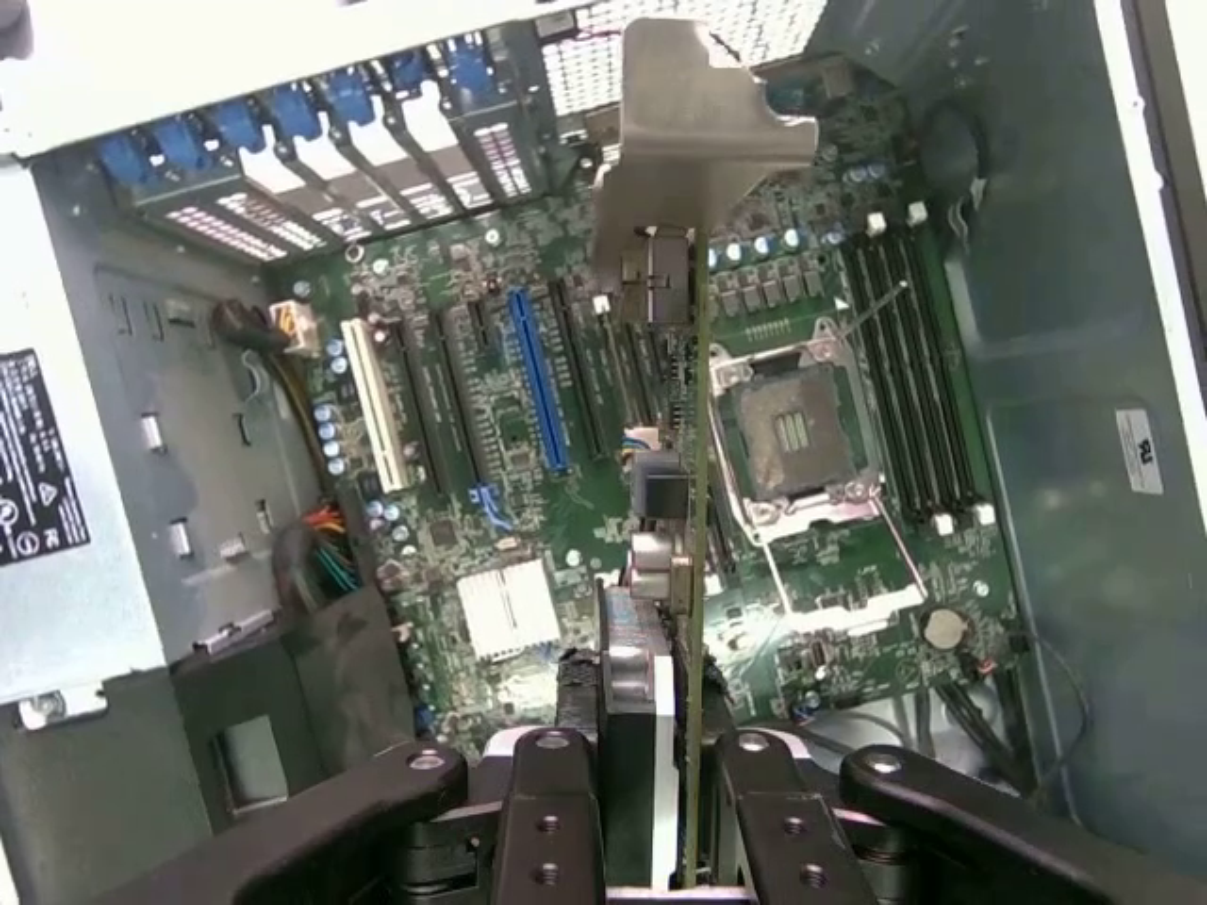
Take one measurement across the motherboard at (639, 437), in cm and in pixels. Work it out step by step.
Real span: about 31.3 cm
Edges: (348, 516), (961, 350)
Span in pixels = sqrt((961 - 348)^2 + (516 - 350)^2) = 635 px
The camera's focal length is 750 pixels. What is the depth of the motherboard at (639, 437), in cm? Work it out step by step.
Depth = focal length * real span / span in pixels = 750 * 31.3 / 635 = 37.0 cm
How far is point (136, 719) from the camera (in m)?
0.233
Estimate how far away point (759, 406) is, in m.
0.367
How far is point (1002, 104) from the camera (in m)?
0.282
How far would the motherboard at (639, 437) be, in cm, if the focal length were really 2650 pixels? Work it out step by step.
Depth = focal length * real span / span in pixels = 2650 * 31.3 / 635 = 130.6 cm
